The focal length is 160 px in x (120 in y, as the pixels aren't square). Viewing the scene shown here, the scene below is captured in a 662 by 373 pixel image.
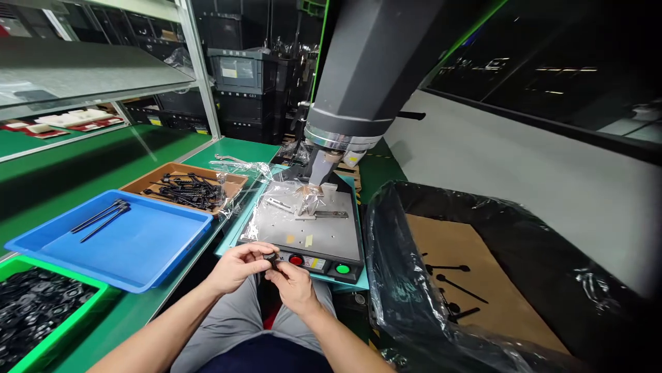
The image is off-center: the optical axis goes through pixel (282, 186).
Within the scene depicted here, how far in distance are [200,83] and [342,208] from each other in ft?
3.253

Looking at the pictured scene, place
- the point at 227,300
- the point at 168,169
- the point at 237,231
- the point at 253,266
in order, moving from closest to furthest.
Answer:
the point at 253,266, the point at 227,300, the point at 237,231, the point at 168,169

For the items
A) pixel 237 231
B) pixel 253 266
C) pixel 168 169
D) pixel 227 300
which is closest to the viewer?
pixel 253 266

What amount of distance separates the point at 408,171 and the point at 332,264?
2499 millimetres

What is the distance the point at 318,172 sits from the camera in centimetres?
39.9

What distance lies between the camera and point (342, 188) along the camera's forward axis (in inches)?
29.72

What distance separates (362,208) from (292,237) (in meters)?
0.563

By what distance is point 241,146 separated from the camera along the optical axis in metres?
1.148

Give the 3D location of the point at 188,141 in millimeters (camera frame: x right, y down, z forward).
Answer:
(-825, -530, 1422)

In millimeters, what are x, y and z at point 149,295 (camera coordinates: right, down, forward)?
(-304, 328, 368)

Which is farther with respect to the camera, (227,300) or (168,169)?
(168,169)

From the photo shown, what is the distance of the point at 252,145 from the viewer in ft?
3.844

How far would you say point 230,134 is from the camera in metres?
1.534

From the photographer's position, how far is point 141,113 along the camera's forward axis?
155.5 centimetres

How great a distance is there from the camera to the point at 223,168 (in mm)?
695

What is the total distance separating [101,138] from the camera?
912 mm

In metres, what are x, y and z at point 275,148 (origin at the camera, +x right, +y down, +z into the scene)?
(-0.051, -0.372, 1.192)

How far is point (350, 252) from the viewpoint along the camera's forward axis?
495mm

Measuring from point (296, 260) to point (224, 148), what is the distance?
102.2 centimetres

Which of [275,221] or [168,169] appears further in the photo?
[168,169]

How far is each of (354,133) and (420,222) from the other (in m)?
0.794

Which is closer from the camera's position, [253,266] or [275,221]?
[253,266]

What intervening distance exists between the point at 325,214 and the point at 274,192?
8.78 inches
